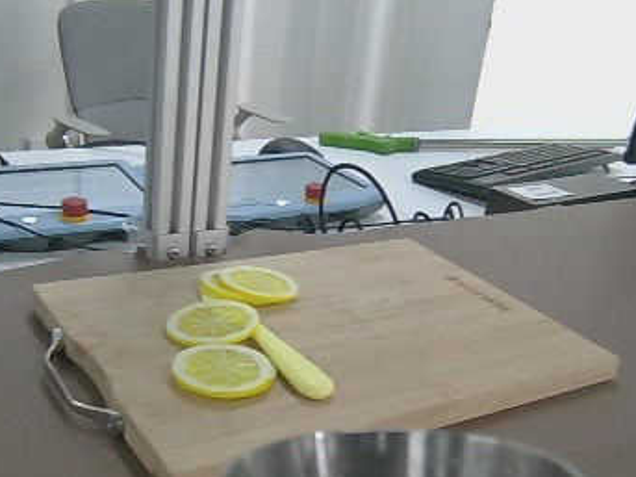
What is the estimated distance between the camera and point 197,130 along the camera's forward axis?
65.6cm

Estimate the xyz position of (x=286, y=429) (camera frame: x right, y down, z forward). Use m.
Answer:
(-0.017, 0.101, 0.450)

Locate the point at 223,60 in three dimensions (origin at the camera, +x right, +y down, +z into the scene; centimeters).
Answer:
(-7.0, -13.0, 64.9)

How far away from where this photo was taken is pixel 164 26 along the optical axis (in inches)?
24.45

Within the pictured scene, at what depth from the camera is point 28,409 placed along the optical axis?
472mm

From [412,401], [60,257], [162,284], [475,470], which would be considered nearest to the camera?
[475,470]

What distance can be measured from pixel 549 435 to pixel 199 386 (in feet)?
0.687

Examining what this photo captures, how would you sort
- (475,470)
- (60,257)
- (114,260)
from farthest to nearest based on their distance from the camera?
1. (60,257)
2. (114,260)
3. (475,470)

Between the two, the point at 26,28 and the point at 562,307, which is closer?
the point at 562,307

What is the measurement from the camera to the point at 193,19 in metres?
0.623

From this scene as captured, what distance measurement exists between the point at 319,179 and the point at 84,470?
82.7cm

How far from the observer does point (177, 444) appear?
1.396ft

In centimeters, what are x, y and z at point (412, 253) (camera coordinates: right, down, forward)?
(7.9, 1.3, 72.2)

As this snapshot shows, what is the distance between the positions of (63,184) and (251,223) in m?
0.242

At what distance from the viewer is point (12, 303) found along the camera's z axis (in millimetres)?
595

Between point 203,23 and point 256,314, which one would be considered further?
point 203,23

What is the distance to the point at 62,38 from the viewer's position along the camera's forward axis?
2.119 m

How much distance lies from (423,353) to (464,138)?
1146 millimetres

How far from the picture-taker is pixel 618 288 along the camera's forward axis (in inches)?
29.34

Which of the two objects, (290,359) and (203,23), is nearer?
(290,359)

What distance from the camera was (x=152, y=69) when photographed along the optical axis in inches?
25.07

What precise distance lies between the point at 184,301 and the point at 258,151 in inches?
33.26

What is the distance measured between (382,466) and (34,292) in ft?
1.458
